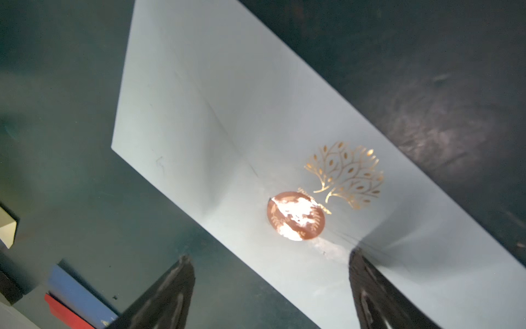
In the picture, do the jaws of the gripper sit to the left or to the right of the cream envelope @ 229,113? right
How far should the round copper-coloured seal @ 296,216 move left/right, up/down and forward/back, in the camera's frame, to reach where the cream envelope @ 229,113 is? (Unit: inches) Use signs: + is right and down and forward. -1.3, -1.9, -0.4
